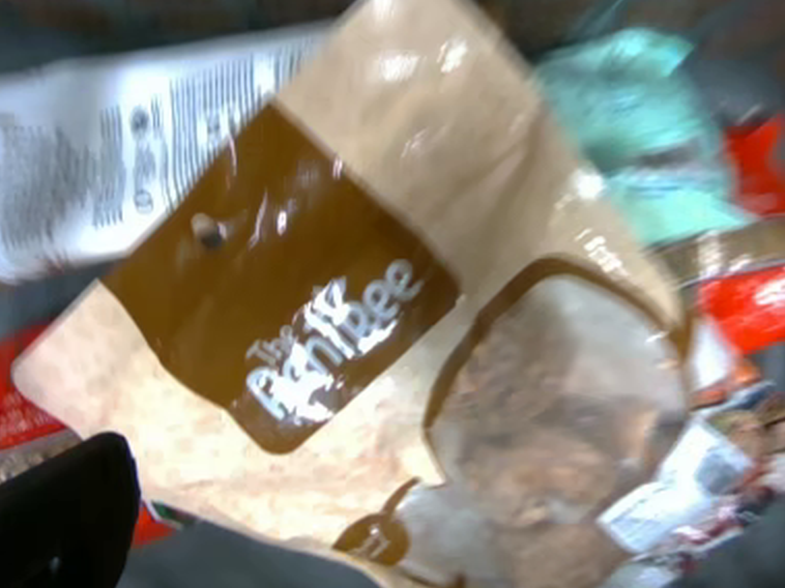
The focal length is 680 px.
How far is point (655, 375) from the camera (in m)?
0.205
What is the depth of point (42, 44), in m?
0.209
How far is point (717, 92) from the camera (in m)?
0.257
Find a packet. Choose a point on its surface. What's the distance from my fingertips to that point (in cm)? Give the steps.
Where the fingertips would meet: at (474, 474), depth ≈ 9.5 cm
Packet: at (375, 348), depth ≈ 16.7 cm
Forward = object depth - fingertip depth = 16.7 - 9.5 = 7.2 cm
Right of the fingertips ≈ -2.5 cm
Down from the fingertips ≈ -0.6 cm
Straight-line distance = √(forward² + right² + down²) = √(7.2² + (-2.5)² + (-0.6)²) = 7.6 cm
